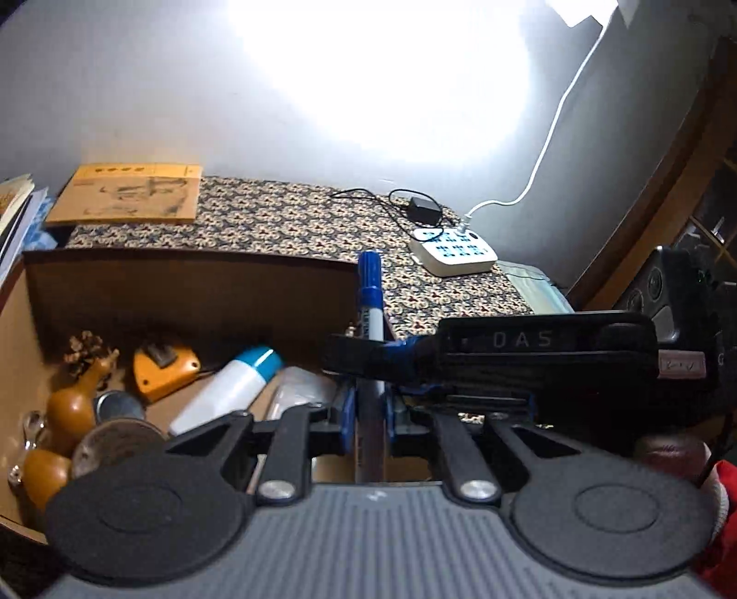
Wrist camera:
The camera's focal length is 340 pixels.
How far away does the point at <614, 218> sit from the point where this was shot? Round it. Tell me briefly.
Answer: About 118 centimeters from the camera.
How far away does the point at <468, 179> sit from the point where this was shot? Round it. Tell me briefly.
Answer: About 79 centimeters from the camera.
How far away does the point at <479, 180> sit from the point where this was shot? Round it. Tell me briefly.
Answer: About 80 centimeters from the camera.
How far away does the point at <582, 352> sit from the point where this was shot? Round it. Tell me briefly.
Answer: About 9 centimeters from the camera.
